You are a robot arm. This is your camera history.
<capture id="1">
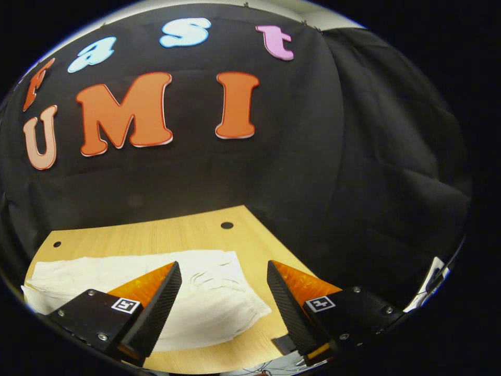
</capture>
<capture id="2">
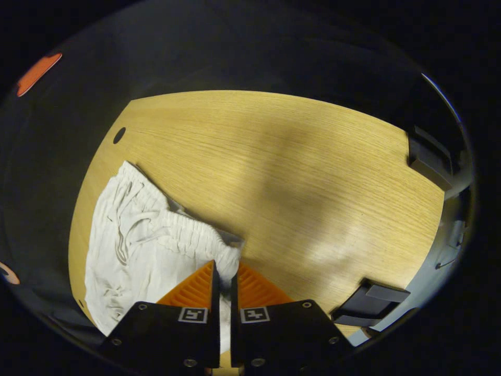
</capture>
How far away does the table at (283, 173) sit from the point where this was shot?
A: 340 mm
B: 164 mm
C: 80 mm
B

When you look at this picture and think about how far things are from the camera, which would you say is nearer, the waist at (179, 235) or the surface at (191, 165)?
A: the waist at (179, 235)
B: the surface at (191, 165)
A

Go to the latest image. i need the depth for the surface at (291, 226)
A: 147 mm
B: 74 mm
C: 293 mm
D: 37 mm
A

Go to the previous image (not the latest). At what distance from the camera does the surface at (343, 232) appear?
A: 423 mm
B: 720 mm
B

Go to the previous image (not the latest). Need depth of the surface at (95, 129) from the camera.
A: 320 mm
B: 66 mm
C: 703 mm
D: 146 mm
A

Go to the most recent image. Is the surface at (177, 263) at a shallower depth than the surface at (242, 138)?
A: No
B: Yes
B

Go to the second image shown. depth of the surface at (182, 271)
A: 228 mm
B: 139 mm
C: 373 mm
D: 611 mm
B

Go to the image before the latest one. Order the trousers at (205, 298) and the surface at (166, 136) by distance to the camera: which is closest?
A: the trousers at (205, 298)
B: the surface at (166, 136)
A

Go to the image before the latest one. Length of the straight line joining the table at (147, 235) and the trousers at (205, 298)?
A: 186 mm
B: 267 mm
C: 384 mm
C

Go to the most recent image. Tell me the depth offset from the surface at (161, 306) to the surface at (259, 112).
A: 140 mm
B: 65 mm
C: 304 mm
A

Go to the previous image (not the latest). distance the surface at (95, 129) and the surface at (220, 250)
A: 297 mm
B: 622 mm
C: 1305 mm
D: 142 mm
B

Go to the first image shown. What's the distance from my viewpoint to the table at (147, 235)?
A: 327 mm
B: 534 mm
B

